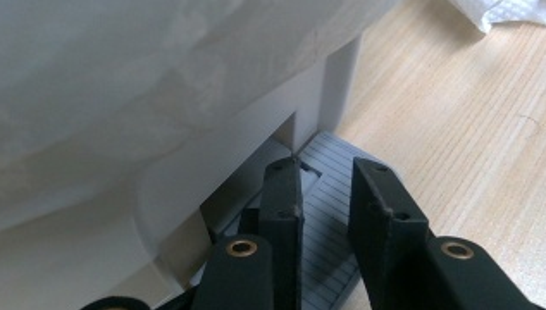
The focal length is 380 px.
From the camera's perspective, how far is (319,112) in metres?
0.11

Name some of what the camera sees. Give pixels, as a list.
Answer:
- bin (142, 88)

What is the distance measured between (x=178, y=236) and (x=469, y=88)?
0.15 m

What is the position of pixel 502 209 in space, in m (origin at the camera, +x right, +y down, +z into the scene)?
(0.080, 0.019, 0.125)

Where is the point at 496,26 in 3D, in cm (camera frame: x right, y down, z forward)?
(11.7, -6.7, 19.1)

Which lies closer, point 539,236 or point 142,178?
point 142,178

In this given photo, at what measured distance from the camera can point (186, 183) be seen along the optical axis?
0.226 feet

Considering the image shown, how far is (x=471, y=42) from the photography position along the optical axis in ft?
0.60

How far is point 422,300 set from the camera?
0.207ft

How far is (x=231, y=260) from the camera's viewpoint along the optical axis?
6.5cm

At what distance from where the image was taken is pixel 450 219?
0.12 meters

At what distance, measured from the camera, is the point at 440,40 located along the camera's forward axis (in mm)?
186

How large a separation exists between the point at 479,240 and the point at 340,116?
0.06m

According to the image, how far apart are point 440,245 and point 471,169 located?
86 millimetres

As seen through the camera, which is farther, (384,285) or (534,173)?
(534,173)

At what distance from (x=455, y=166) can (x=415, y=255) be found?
0.08 meters

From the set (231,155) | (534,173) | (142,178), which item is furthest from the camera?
(534,173)

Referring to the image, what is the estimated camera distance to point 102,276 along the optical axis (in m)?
0.07
